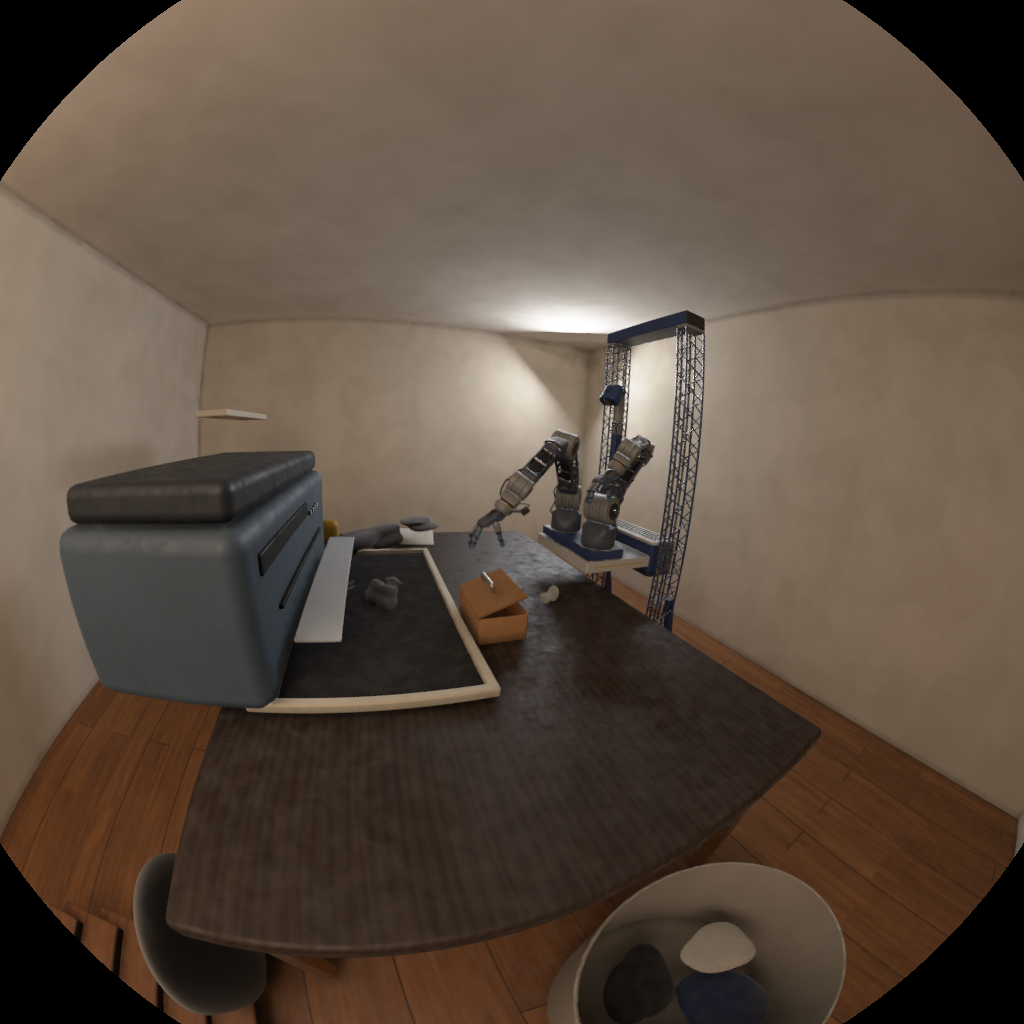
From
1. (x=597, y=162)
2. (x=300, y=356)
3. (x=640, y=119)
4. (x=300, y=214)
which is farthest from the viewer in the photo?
(x=300, y=356)

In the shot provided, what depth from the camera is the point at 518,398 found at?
3840 mm

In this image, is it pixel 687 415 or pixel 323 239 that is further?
pixel 323 239

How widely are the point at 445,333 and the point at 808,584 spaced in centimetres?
379.0

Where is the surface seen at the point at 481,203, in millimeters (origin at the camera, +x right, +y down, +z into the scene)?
(-144, -1455, 1302)

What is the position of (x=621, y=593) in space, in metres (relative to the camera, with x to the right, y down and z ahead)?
(1.042, 0.776, 3.336)

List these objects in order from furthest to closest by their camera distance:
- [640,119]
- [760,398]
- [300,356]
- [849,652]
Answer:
[300,356] → [760,398] → [849,652] → [640,119]

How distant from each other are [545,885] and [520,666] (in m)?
0.626

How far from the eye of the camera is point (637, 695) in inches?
32.58

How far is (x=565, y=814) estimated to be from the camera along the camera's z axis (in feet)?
1.582

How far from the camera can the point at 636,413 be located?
3355 mm

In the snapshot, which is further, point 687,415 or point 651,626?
point 687,415

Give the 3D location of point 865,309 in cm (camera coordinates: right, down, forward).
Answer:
(206.3, -118.2, 118.5)

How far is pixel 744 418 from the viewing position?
2211 millimetres

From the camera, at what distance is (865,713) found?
3.929ft

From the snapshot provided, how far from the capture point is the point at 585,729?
2.328 ft

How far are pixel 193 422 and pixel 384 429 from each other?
2.028 m

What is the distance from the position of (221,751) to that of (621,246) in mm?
2544

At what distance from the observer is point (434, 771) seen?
56.6 centimetres

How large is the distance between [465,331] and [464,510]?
1.899 metres

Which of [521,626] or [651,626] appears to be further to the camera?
[651,626]

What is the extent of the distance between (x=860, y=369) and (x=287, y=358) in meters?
4.524

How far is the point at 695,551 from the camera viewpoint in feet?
8.869
